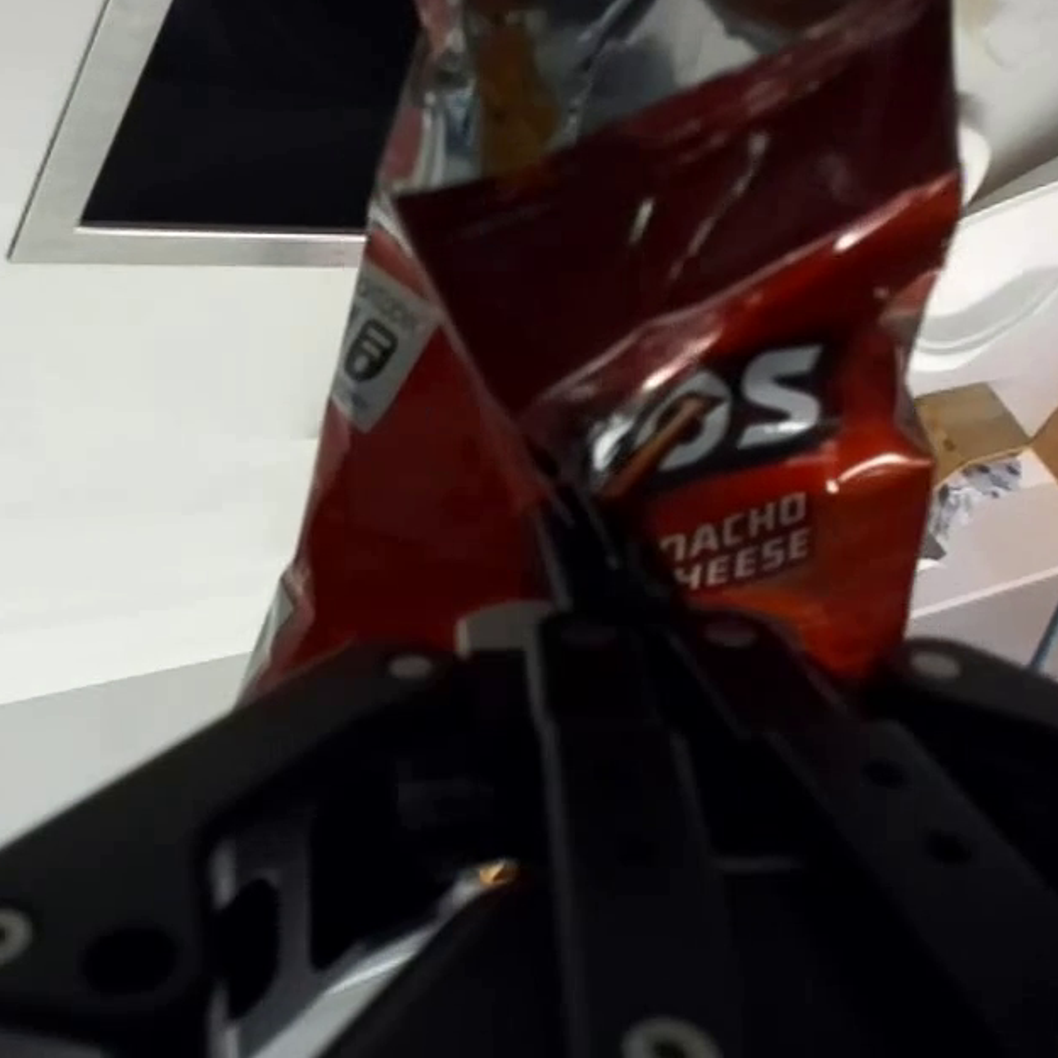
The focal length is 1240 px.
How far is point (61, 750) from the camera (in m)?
0.693
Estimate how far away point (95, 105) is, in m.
0.353
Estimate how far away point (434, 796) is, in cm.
12.2
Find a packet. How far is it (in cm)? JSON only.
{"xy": [448, 497], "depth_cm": 15.6}
